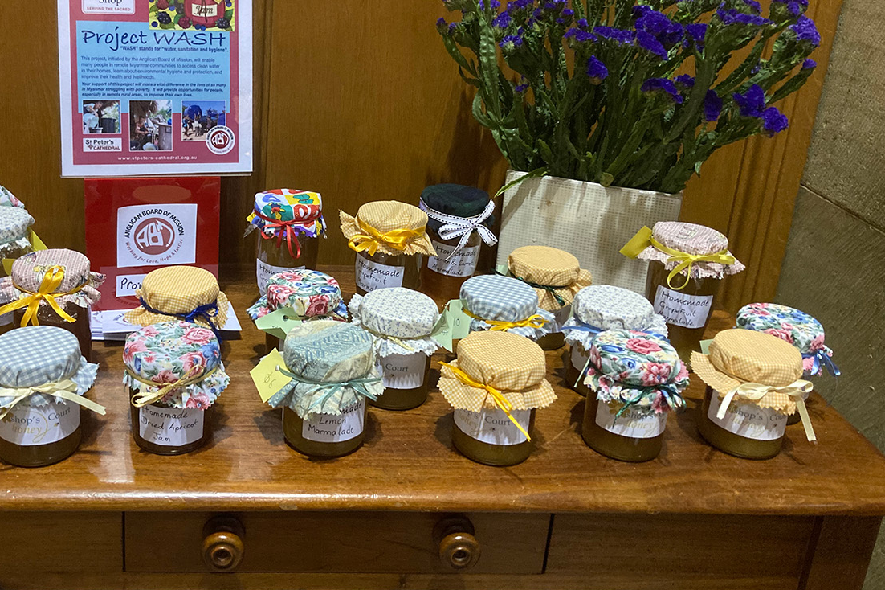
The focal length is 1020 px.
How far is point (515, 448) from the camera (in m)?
0.85
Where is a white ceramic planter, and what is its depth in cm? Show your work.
Pixel: (584, 223)
Edges: (503, 211), (676, 218)
Apparent size = sqrt((676 - 503)^2 + (218 - 211)^2) = 173 px
Real size: about 18.1 cm
Distance = focal length * real size / apparent size = 1020 * 18.1 / 173 = 106.7 cm
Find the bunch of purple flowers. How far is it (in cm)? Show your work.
Pixel: (626, 69)
Edges: (457, 63), (811, 69)
Apparent size = sqrt((811 - 457)^2 + (69 - 63)^2) = 354 px
Real size: about 35.7 cm
Distance = focal length * real size / apparent size = 1020 * 35.7 / 354 = 102.9 cm
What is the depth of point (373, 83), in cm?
120.8
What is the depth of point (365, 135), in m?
1.23
